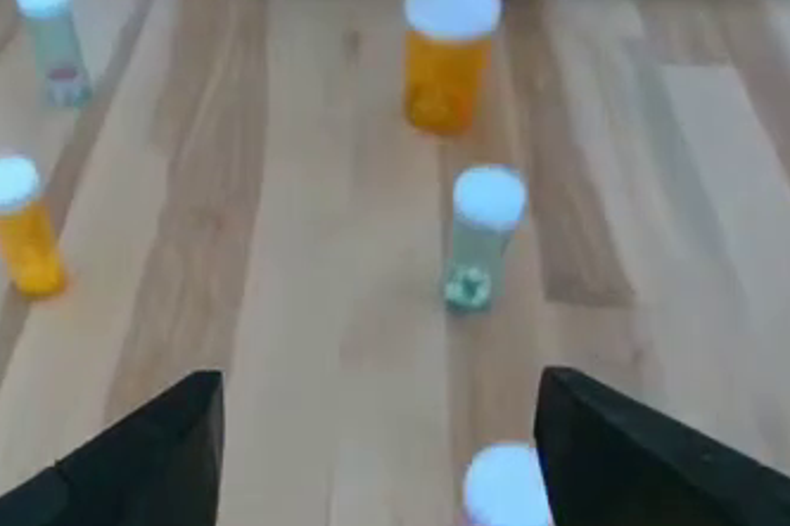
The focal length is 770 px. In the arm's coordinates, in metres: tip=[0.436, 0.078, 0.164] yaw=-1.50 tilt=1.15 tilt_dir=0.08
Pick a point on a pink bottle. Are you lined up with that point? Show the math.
Pink bottle: at (501, 512)
Going straight down, the gripper lands: below the picture
Gap right in the picture ~ 0.038 m
Gap up in the picture ~ 0.037 m
Picture right, in the arm's axes = (cos(yaw), sin(yaw)) = (cos(-1.50), sin(-1.50)) = (0.071, -0.997)
Picture up, in the arm's axes = (-sin(yaw), cos(yaw)) = (0.997, 0.071)
Move = gap right * picture right + gap up * picture up = 0.038 * (0.071, -0.997) + 0.037 * (0.997, 0.071) = (0.040, -0.035) m
Target = tip + move = (0.436, 0.078) + (0.040, -0.035) = (0.476, 0.043) m
Length of the move = sqrt(0.040**2 + (-0.035)**2) = 0.053 m
Lined up (within 0.02 m)? 0.053 >= 0.02, so no
